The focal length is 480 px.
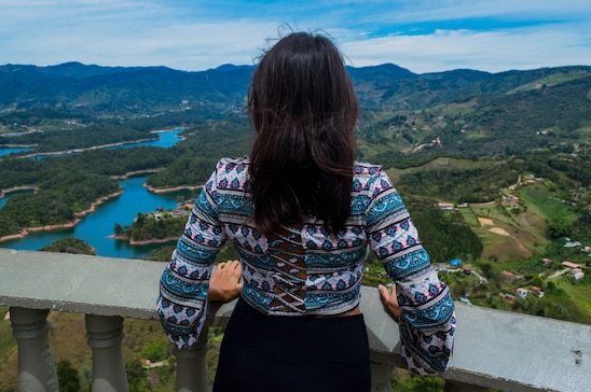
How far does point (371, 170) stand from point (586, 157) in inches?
2580

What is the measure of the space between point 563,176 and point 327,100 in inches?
2165

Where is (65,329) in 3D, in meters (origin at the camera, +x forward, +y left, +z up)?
(18.30, 8.86, -5.12)

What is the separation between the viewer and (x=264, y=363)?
98cm

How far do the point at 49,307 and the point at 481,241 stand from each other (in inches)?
1336

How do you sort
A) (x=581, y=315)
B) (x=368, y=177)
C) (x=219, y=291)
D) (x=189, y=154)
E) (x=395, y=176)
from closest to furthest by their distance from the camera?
(x=368, y=177) < (x=219, y=291) < (x=581, y=315) < (x=395, y=176) < (x=189, y=154)

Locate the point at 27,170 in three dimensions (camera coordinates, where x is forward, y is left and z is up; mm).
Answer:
(54305, 30522, 2891)

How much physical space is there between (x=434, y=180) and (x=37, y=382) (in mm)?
53108

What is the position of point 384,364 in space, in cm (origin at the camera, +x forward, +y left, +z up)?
(110, -20, -39)

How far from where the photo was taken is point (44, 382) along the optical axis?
133cm

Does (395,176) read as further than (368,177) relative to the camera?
Yes

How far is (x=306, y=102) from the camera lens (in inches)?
35.3

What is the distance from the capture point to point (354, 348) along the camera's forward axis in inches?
38.5

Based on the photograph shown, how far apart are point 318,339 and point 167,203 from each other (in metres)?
46.3

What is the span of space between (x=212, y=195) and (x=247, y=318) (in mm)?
277

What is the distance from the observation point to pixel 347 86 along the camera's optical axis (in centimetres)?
92

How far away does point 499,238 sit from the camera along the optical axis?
32878 mm

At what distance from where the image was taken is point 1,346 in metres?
11.5

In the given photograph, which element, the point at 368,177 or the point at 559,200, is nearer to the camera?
the point at 368,177

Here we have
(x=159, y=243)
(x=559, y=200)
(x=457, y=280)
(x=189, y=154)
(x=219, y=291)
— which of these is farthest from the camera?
(x=189, y=154)

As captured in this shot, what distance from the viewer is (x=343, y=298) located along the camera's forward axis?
3.24 feet

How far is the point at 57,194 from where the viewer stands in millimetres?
42556

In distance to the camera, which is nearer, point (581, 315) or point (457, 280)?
point (581, 315)
